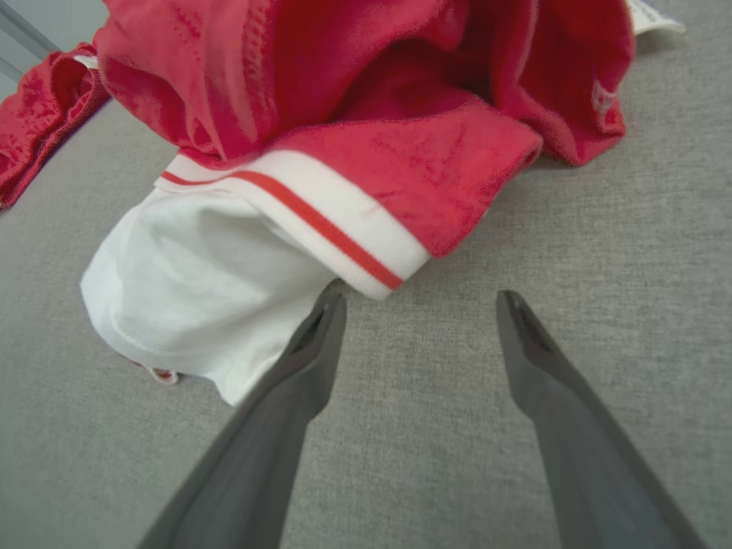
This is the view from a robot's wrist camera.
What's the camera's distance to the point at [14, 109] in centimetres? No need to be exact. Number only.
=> 47
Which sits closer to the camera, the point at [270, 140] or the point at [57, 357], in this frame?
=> point at [270, 140]
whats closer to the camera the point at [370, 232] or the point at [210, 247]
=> point at [370, 232]
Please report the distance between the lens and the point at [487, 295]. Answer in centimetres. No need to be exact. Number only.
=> 12
